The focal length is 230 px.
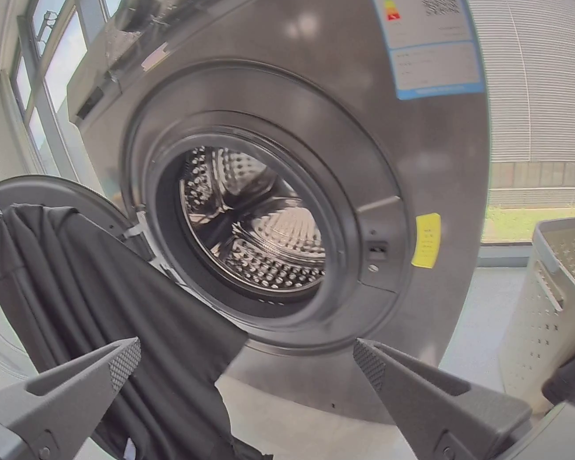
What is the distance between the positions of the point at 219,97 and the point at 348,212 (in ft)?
0.572

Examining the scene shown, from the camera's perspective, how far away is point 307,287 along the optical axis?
1.307ft

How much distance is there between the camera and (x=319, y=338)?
334mm

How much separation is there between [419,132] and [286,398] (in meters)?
0.610

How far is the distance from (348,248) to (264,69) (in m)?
0.192

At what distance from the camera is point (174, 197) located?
1.249 ft

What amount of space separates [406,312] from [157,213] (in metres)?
0.387

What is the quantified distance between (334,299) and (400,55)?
25.8 centimetres

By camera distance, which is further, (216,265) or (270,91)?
(216,265)

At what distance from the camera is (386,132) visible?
6.70 inches

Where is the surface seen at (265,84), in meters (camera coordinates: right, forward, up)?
(-0.015, 0.184, 0.130)

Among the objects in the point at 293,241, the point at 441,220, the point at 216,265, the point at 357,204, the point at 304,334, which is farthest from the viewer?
the point at 293,241

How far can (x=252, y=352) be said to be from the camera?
43.4 centimetres

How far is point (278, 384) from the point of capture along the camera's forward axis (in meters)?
0.468

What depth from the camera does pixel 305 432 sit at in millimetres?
431

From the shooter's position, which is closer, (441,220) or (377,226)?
(441,220)

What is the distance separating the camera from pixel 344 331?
306mm

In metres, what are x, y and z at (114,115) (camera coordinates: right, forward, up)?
(-0.251, 0.258, 0.175)

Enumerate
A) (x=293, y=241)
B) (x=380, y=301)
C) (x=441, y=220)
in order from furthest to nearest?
(x=293, y=241) → (x=380, y=301) → (x=441, y=220)

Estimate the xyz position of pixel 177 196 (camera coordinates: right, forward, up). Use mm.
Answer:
(-201, 388, 64)

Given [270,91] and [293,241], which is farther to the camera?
[293,241]

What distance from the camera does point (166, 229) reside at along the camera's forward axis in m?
0.373

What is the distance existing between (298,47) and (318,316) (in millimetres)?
307
